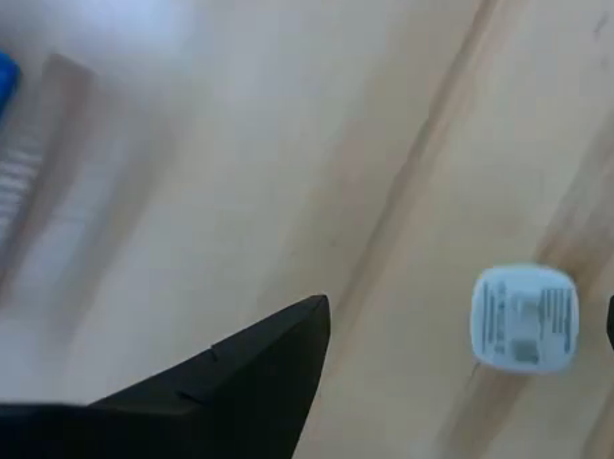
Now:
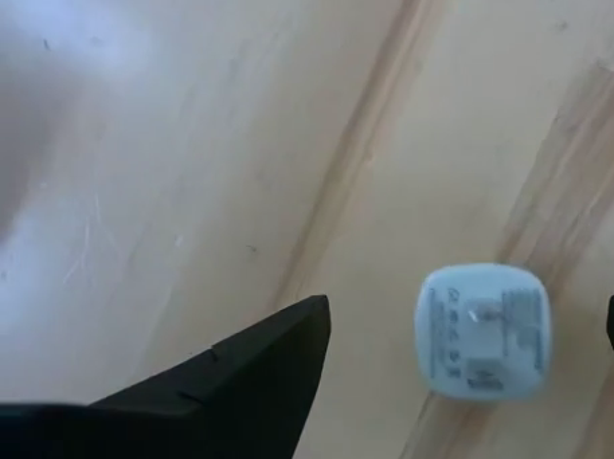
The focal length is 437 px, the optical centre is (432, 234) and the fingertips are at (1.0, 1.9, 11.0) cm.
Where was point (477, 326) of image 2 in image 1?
[520, 315]
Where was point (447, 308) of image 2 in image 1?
[497, 299]
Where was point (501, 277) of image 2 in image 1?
[541, 278]
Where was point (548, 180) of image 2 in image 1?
[585, 193]
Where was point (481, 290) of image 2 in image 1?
[524, 287]
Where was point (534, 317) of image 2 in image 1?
[565, 310]
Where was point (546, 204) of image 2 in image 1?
[582, 213]
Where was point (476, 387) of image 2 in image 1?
[516, 361]
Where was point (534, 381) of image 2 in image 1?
[563, 360]
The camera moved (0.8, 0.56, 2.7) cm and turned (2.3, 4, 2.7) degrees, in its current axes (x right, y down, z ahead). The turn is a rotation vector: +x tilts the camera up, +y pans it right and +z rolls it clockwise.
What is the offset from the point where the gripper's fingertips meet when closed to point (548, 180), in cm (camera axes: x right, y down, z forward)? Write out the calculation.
Match in image 1: (585, 193)
Lens distortion: small
With the camera's turn undone = (585, 193) rotated by (-2.3, -4, -2.7) degrees = (549, 205)
Parallax in y = 205 - 180 = 25 px
Pixels from centre = 205 - 234 = -29 px
Depth = (focal length · move down - pixels from centre · move ahead) / parallax = (437 · 0.56 - (-29) · 2.7) / 25 = (244.72 - (-78.3)) / 25 = 323.02 / 25 = 12.9 cm
Right of the camera = (x - centre x) · depth / focal length = (548 - 432) · 12.9 / 437 = 3.4 cm
Down from the camera = (y - centre y) · depth / focal length = (180 - 234) · 12.9 / 437 = -1.6 cm
Offset = (right, down, depth) - fingertips = (3.4, -1.6, 12.9) - (1.0, 1.9, 11.0) = (2.4, -3.5, 1.9) cm
Is that point where the fingertips would close? no
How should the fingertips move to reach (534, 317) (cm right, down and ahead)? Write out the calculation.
Match in image 1: (565, 310)
Lens distortion: small
With the camera's turn undone = (565, 310) rotated by (-2.3, -4, -2.7) degrees = (537, 321)
Parallax in y = 321 - 317 = 4 px, too small to triangulate
Estimated depth ≈ 9.2 cm
Right of the camera = (x - centre x) · depth / focal length = (534 - 432) · 9.2 / 437 = 2.1 cm
Down from the camera = (y - centre y) · depth / focal length = (317 - 234) · 9.2 / 437 = 1.7 cm
Offset = (right, down, depth) - fingertips = (2.1, 1.7, 9.2) - (1.0, 1.9, 11.0) = (1.1, -0.2, -1.8) cm
Is that point where the fingertips would close? yes
